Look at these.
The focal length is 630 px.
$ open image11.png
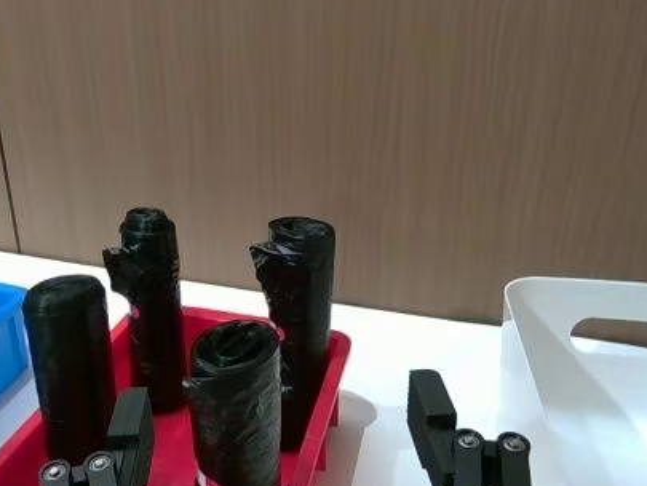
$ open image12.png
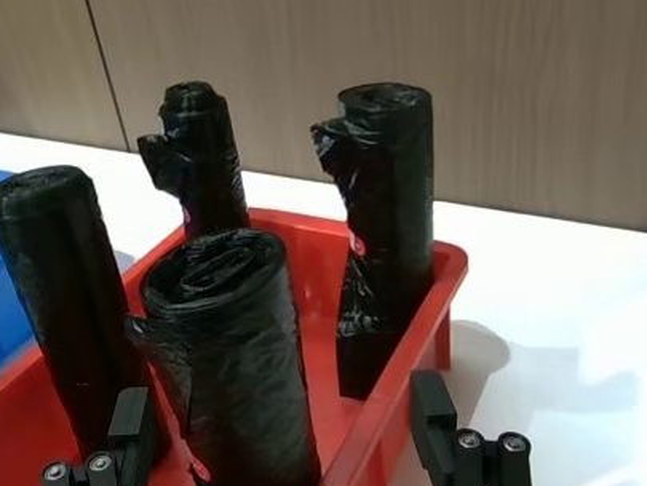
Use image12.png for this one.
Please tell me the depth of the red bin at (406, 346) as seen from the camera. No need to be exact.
The red bin at (406, 346) sits about 0.29 m away.
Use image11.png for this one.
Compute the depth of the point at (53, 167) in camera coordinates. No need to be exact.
That's 0.68 m.
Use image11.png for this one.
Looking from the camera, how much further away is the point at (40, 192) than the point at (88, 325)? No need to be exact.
That's about 0.36 m.
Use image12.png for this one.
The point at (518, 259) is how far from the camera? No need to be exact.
Roughly 0.46 m from the viewpoint.
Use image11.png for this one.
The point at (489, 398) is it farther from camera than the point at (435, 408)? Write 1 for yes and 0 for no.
1
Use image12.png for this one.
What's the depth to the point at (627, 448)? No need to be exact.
It's 0.32 m away.
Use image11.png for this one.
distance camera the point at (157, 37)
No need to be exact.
That's 0.59 m.
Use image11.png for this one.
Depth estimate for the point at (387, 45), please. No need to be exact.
About 0.55 m.
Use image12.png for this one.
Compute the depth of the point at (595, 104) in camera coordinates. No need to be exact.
Around 0.44 m.
